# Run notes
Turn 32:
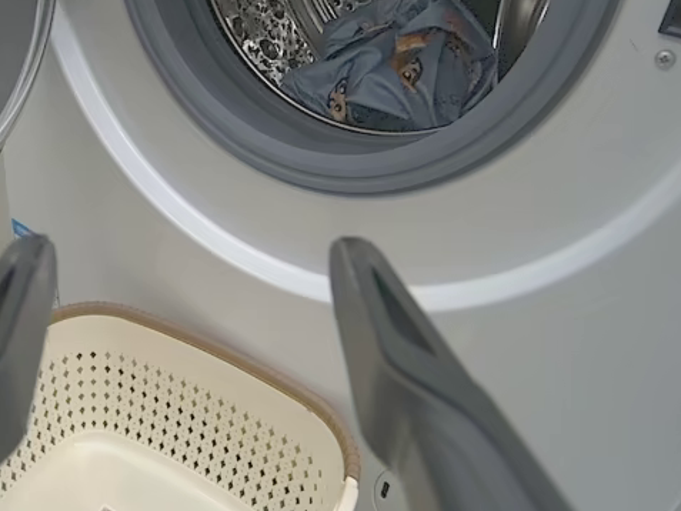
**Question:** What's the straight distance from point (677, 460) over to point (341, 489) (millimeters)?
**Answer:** About 197 mm.

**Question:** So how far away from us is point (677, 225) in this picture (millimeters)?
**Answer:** About 392 mm.

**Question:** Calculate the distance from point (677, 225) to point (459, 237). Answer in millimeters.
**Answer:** About 118 mm.

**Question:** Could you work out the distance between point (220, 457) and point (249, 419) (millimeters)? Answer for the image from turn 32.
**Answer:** About 58 mm.

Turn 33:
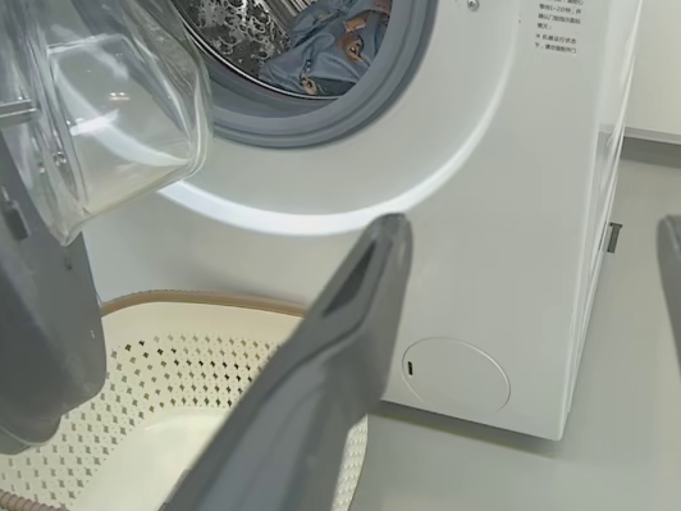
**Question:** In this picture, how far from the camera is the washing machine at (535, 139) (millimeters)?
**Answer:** About 445 mm.

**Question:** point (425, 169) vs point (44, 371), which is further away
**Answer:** Point (425, 169).

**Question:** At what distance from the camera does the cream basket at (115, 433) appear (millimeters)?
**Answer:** About 712 mm.

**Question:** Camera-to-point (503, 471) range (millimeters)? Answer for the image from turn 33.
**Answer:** About 635 mm.

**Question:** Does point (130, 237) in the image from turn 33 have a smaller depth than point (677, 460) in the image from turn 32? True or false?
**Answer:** False.

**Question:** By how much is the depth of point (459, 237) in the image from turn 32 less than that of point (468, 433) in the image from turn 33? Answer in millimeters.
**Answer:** 213 mm.

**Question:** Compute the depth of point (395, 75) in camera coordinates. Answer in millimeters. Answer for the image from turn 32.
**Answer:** About 567 mm.

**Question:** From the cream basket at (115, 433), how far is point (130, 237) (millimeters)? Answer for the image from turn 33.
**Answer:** About 198 mm.

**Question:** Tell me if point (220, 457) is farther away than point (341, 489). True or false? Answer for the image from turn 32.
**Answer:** True.

